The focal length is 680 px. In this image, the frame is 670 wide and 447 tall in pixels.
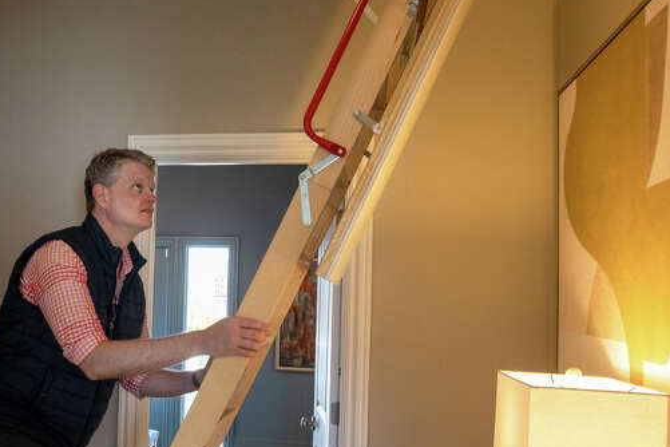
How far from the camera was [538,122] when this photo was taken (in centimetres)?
252

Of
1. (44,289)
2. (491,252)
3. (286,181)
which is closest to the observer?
(44,289)

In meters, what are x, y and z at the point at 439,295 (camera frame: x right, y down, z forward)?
(0.34, 0.26, 2.48)

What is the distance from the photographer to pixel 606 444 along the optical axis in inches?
48.8

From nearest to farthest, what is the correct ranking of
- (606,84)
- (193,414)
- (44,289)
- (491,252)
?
(193,414), (44,289), (606,84), (491,252)

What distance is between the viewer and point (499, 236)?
2488 millimetres

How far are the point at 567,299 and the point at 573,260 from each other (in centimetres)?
13

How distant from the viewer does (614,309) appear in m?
1.79

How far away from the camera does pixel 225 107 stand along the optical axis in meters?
2.59

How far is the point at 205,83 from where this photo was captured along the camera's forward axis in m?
2.61

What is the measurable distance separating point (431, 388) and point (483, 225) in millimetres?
596

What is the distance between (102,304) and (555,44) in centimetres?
176

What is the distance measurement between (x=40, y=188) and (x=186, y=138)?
63cm

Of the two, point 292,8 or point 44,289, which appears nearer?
point 44,289

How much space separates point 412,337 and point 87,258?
120 centimetres

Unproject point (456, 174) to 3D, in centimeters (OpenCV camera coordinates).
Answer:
(40, -16, 252)

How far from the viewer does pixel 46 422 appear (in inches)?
72.6

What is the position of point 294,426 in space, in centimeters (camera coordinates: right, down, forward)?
(-40, 190, 623)

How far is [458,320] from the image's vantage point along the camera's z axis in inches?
97.0

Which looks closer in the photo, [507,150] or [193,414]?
[193,414]

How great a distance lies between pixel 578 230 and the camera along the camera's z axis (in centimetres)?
212

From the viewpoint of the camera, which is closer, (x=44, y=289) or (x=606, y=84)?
(x=44, y=289)

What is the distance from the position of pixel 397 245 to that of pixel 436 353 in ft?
1.33
